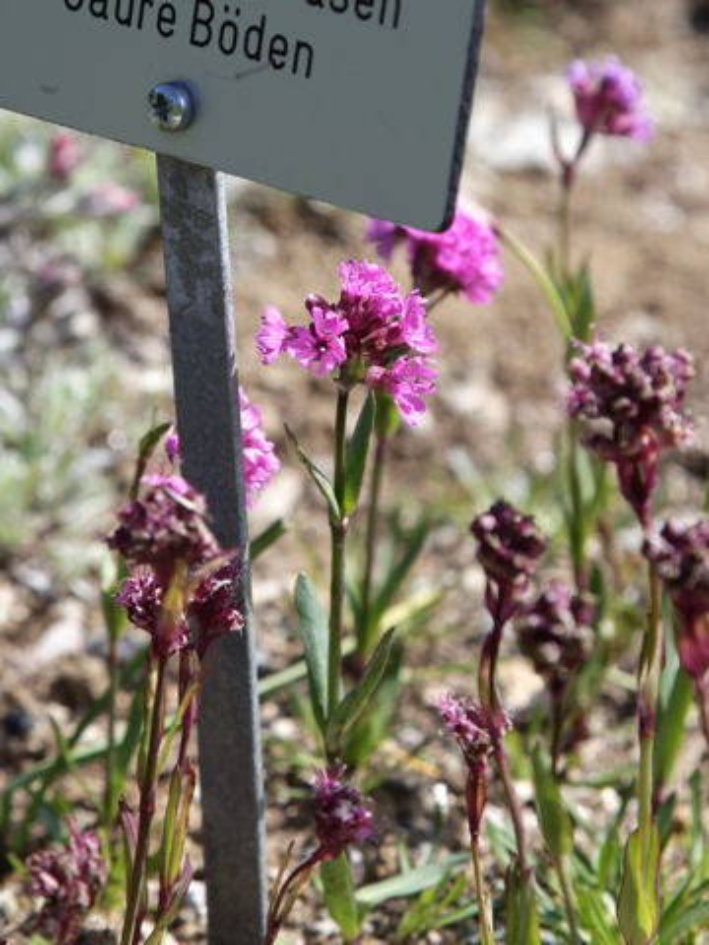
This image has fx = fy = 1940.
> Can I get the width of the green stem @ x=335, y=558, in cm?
~0.2 cm
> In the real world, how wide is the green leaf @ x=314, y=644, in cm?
~0.4 cm
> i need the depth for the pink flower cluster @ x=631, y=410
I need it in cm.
~30.1 cm
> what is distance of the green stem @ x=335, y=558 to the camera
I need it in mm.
~344 mm
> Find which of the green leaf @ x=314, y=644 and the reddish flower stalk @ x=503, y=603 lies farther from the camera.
The green leaf
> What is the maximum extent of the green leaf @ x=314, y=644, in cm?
~2.9 cm
